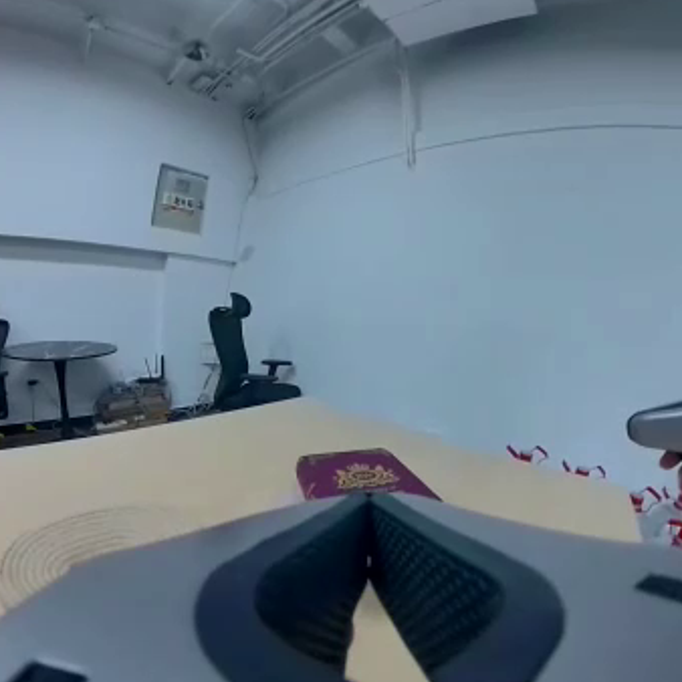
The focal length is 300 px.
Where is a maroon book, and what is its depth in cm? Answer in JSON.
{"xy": [327, 475], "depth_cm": 41.9}
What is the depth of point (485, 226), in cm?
147.4
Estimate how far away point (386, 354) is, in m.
1.864
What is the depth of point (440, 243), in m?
1.630
